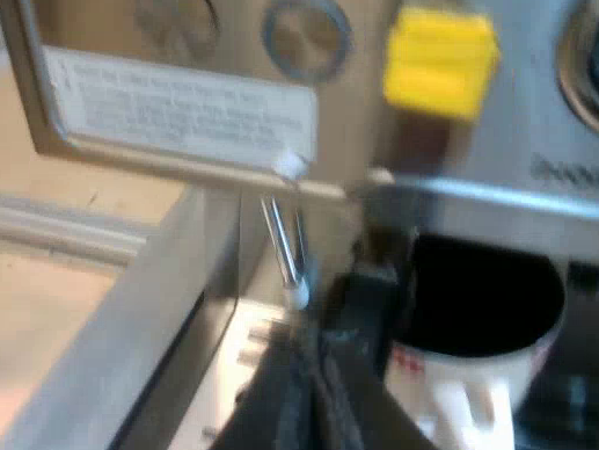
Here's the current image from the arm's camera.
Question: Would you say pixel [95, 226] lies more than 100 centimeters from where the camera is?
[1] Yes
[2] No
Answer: [2]

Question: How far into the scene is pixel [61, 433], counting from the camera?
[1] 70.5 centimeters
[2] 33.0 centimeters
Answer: [2]

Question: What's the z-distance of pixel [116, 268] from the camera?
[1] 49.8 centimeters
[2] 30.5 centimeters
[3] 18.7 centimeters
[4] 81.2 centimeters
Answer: [1]

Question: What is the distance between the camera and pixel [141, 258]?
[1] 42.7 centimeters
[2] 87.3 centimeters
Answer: [1]

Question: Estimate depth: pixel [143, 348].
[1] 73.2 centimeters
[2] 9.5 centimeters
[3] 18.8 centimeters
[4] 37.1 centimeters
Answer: [4]

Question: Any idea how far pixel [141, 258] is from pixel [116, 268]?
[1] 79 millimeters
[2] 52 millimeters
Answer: [1]

